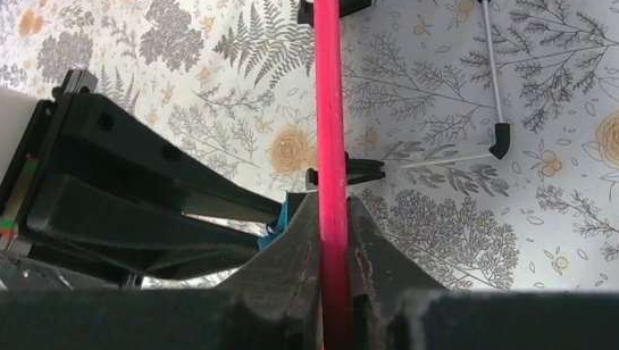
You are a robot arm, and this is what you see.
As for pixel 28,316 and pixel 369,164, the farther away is pixel 369,164.
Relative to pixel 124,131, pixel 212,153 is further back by 307 millimetres.
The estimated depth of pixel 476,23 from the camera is 369 millimetres.
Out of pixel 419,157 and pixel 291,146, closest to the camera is pixel 419,157.
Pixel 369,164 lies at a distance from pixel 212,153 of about 192 millimetres.
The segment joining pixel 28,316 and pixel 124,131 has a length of 196 millimetres.
